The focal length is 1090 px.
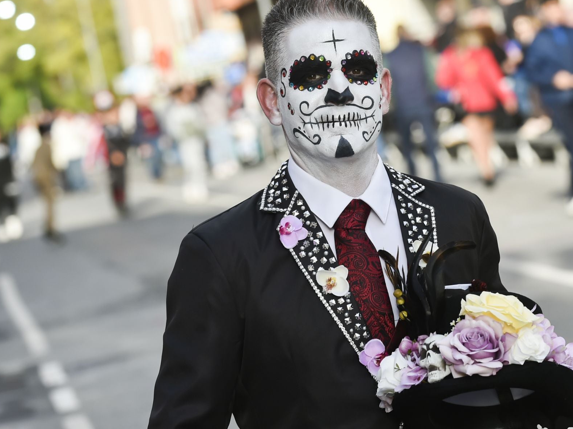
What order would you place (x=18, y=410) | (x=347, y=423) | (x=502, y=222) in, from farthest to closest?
(x=502, y=222) → (x=18, y=410) → (x=347, y=423)

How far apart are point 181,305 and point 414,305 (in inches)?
20.6

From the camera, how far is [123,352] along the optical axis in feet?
28.7

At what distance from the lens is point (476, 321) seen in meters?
2.30

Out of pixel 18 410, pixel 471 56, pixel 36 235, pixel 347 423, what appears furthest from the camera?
pixel 36 235

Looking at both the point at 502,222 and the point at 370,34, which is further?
the point at 502,222

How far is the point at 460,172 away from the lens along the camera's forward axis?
16927 millimetres

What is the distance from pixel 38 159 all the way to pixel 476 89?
791cm

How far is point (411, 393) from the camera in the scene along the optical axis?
228 centimetres

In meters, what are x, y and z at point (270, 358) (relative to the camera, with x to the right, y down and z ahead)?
(-0.04, 0.32, 2.44)

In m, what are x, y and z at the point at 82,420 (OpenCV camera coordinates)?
(-1.33, 1.35, 7.14)

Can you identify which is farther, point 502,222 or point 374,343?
point 502,222

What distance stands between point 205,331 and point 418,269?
0.49m

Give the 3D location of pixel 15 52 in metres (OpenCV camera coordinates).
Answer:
(-13.80, -8.25, 55.61)

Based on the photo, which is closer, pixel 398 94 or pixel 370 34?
pixel 370 34

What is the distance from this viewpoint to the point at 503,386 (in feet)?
7.40

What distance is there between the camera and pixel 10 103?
2781 inches

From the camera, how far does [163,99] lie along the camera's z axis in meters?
29.7

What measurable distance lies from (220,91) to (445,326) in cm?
2175

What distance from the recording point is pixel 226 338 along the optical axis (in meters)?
2.42

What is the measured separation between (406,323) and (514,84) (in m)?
14.9

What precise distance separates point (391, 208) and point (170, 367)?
0.65 m

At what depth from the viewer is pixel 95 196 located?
2717 cm
